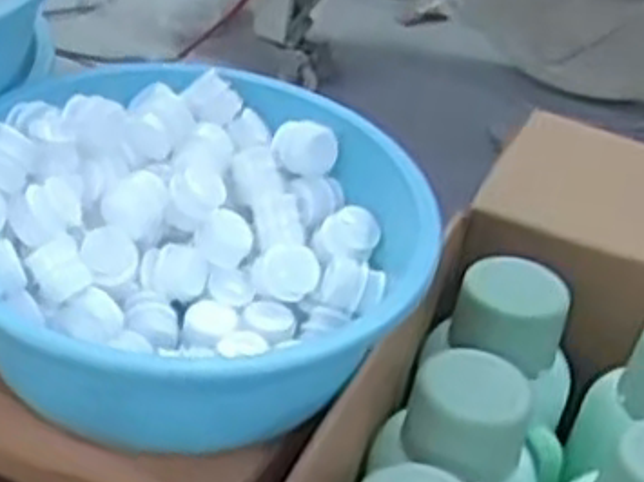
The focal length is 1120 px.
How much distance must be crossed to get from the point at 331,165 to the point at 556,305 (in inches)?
8.24

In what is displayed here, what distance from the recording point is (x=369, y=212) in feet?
2.88

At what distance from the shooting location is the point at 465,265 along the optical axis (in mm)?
965

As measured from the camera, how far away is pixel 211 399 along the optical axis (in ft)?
2.27

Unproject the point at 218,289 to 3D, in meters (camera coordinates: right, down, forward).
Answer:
(-0.081, 0.037, 0.863)

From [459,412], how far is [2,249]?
13.39 inches

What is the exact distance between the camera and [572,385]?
97.5 centimetres

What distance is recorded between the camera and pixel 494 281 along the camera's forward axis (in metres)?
0.93

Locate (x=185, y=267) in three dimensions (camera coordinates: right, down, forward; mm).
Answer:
(-106, 20, 854)

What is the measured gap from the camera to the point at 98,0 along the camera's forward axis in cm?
183.2

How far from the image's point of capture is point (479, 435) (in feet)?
2.64

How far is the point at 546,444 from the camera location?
932mm

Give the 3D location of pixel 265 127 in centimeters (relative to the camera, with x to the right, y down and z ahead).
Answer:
(-4.8, -9.4, 92.5)

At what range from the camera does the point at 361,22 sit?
76.36 inches

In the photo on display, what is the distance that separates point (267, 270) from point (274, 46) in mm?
939

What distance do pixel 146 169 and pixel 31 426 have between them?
0.22 metres
